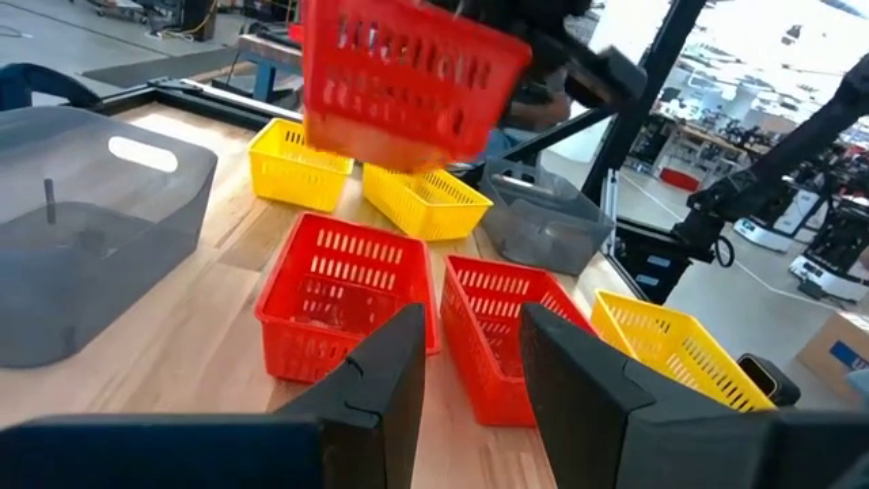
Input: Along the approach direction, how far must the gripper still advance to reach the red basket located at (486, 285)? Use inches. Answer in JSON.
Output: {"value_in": 11.2}
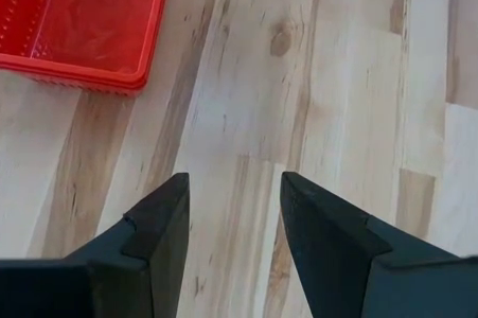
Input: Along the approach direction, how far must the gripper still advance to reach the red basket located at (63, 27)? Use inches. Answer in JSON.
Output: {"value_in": 8.0}
